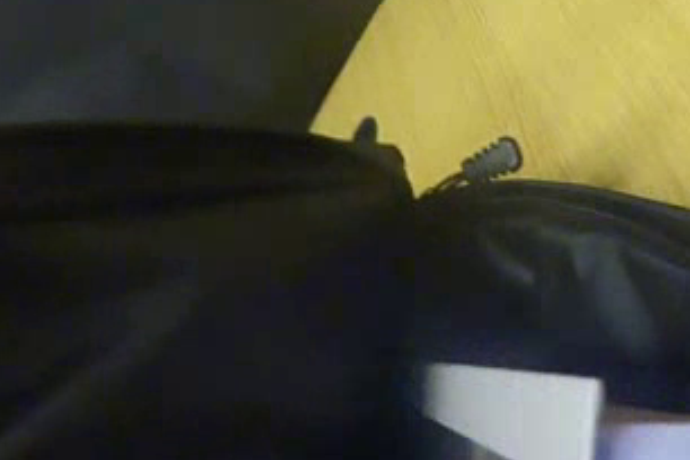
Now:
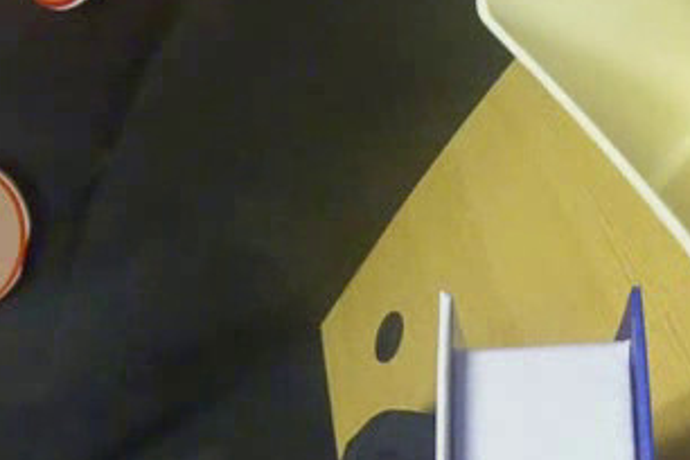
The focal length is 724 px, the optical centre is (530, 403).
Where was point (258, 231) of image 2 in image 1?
[191, 39]
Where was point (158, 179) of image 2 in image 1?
out of view
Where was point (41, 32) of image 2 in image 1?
out of view
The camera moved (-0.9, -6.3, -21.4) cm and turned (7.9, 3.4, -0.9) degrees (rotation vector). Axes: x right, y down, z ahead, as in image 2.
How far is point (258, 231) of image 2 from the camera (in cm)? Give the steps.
Match in image 1: (191, 39)
Lens distortion: too large to triangulate
Estimated depth: about 69.8 cm
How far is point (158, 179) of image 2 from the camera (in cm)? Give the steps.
Match in image 1: out of view, so can't triangulate
Estimated depth: about 57.9 cm
